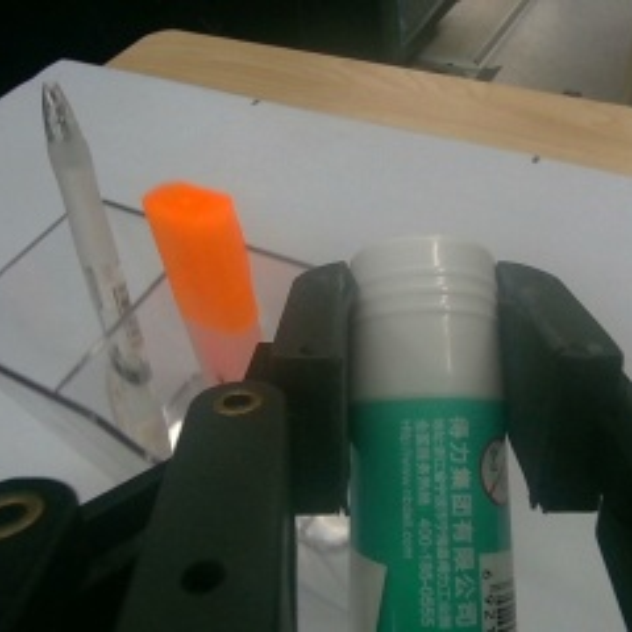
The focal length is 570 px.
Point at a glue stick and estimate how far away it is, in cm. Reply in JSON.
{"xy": [430, 491], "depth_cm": 8.6}
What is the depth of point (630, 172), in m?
0.350
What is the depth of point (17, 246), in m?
0.331
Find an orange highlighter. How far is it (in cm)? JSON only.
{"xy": [190, 211], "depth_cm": 14.2}
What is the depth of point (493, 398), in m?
0.093
